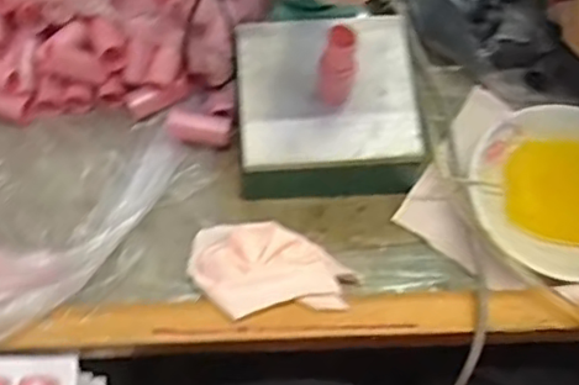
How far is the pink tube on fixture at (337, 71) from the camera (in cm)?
48.4
